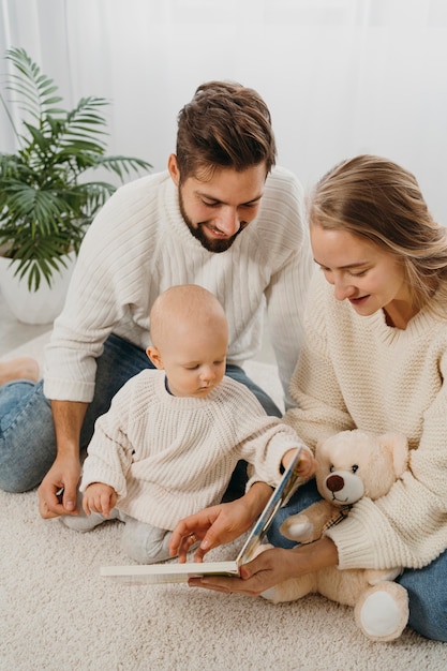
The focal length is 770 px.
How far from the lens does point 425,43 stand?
2.47 meters

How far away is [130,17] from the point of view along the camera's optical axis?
2869 mm

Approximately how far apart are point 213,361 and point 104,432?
0.29 meters

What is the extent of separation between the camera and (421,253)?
1345 millimetres

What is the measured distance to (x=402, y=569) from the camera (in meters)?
1.44

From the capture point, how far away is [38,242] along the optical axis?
8.29ft

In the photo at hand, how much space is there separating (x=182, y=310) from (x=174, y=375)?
129mm

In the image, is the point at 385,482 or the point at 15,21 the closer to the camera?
the point at 385,482

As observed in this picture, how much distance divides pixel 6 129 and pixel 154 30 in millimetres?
781

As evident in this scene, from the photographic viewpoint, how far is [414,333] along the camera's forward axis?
4.76ft

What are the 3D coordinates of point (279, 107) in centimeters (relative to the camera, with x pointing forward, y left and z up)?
(276, -20, 82)

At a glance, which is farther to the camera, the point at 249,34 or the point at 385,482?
the point at 249,34

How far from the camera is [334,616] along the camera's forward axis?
1.49 meters

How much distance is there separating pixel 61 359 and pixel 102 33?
1717mm

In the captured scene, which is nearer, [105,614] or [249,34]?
[105,614]

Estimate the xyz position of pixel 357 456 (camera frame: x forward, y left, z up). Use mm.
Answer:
(1492, -261, -235)

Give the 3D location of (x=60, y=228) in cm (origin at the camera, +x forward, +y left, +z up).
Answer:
(263, 56, 37)

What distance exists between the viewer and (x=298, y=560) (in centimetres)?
143

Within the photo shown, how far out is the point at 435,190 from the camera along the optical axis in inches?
104

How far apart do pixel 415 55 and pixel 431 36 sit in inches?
2.9

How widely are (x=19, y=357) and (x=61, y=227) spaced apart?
21.2 inches

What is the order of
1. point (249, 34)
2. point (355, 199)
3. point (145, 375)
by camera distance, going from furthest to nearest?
1. point (249, 34)
2. point (145, 375)
3. point (355, 199)

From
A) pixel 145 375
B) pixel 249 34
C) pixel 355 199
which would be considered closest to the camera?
pixel 355 199
